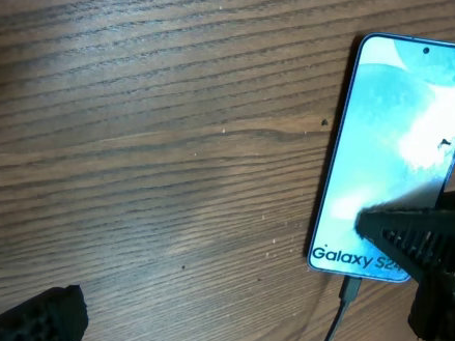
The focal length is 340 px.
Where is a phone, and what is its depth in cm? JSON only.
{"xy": [419, 77], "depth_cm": 19.4}
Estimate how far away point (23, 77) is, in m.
0.129
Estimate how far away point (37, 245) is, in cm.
15.6
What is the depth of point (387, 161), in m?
0.212
